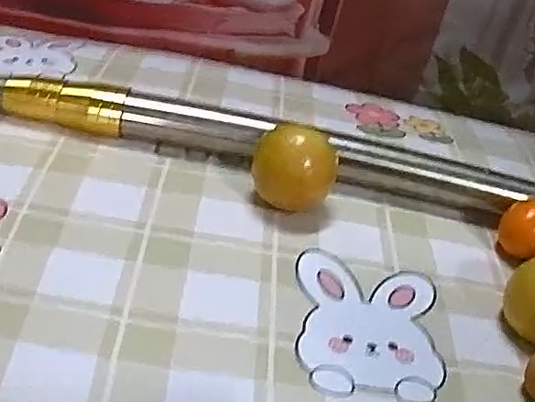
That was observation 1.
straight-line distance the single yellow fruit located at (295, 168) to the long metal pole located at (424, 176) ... 9.3 centimetres
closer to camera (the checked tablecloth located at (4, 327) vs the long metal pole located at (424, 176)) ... the checked tablecloth
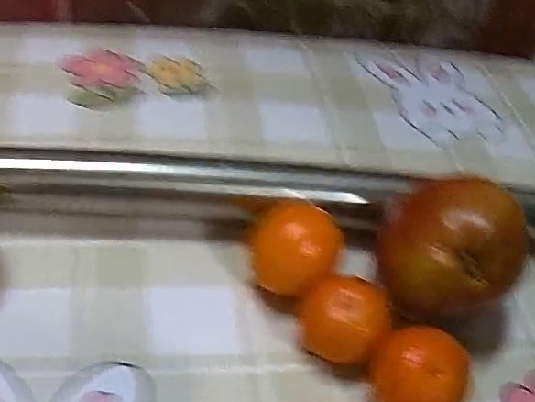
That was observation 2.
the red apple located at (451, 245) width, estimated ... 6.3 centimetres
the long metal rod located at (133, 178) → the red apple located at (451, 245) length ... 12.9 centimetres
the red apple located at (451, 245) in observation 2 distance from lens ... 25.3 centimetres
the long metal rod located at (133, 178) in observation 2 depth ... 26.5 centimetres
